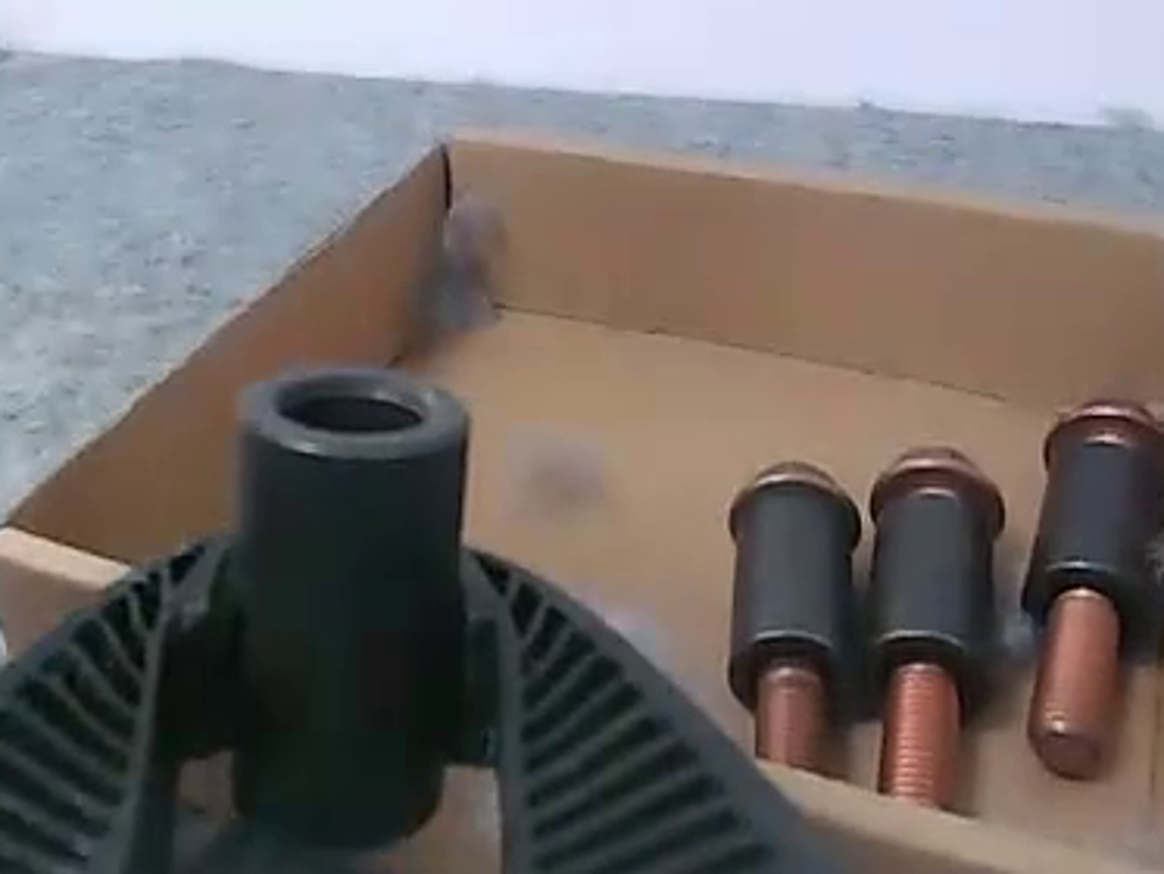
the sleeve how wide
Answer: 1.8 centimeters
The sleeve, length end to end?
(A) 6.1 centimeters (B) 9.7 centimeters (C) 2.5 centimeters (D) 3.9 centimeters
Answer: D
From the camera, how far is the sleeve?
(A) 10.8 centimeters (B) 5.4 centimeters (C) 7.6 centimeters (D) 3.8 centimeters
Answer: A
